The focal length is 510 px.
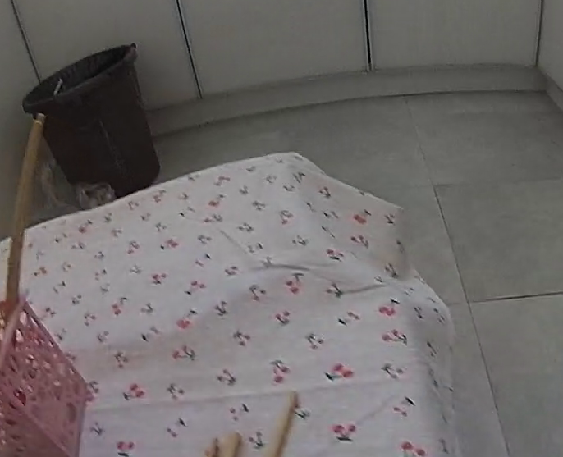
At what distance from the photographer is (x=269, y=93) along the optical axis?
121.6 centimetres

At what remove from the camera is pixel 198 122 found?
1266 millimetres

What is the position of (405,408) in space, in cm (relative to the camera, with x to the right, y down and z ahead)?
(7.4, 10.8, 28.6)

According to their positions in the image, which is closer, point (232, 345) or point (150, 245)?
point (232, 345)

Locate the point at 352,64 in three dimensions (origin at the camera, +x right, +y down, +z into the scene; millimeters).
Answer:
(147, -393, 1150)

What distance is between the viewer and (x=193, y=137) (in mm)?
1251

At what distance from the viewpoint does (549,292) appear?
0.65 m

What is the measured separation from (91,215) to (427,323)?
372mm

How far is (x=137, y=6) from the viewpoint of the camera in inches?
41.59

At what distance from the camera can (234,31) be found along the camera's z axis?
1.10 metres

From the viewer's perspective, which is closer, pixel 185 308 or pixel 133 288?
pixel 185 308

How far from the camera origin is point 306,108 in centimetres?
124.3

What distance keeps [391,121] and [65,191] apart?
28.66 inches

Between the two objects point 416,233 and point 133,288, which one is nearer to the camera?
point 133,288

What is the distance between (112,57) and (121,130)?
220 millimetres

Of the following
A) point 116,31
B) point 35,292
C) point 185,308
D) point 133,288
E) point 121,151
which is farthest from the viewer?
point 116,31

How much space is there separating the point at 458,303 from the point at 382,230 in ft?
0.87

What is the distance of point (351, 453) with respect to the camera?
271 millimetres

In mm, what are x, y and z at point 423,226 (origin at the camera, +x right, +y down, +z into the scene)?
(232, -6, 814)

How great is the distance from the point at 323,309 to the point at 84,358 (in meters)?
0.20

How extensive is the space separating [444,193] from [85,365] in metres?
0.69

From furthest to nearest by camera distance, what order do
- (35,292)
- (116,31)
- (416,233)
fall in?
(116,31), (416,233), (35,292)

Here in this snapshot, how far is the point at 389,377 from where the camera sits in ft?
1.00
